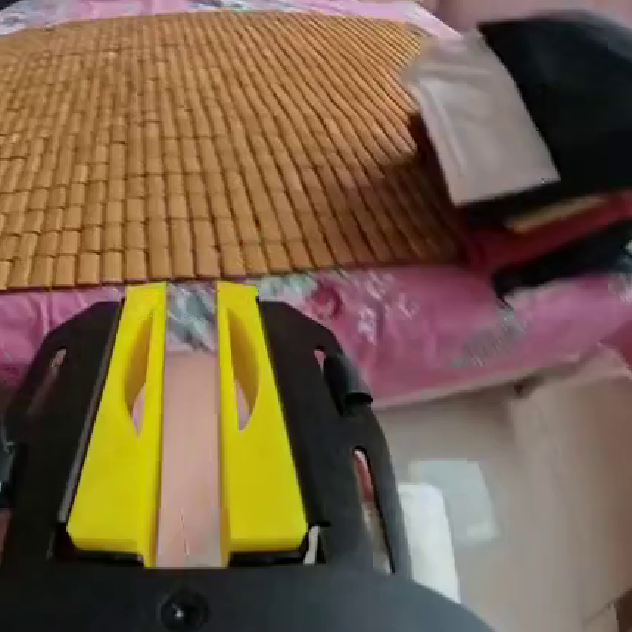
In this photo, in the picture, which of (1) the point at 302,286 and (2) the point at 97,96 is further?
(2) the point at 97,96

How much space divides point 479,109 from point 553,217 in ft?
0.449

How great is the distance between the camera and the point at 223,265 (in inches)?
16.43

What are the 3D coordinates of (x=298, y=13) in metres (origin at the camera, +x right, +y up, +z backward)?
(0.003, 0.793, -0.936)

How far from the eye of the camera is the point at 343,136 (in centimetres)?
60.4

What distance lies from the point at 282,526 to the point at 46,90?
31.45 inches

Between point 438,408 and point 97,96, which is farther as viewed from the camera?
point 438,408

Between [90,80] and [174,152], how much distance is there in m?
0.300

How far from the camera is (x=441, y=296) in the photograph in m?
0.489

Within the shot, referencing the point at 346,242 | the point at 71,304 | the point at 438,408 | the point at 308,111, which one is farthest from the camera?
the point at 438,408

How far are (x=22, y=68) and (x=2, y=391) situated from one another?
0.681 meters

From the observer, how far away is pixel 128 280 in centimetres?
37.8

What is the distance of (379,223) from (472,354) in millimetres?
225

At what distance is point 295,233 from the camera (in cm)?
46.6

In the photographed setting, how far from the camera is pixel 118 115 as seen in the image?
0.536 metres

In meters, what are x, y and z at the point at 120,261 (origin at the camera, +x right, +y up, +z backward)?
(-0.200, 0.056, -0.388)

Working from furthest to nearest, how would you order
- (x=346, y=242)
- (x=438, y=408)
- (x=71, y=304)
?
(x=438, y=408), (x=346, y=242), (x=71, y=304)

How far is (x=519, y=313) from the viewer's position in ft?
1.767

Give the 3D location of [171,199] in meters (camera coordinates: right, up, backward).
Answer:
(-0.166, 0.138, -0.453)

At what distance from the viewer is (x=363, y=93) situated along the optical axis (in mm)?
705

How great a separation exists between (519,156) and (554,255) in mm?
125

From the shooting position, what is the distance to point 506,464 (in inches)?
38.98

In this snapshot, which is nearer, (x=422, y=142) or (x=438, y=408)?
(x=422, y=142)
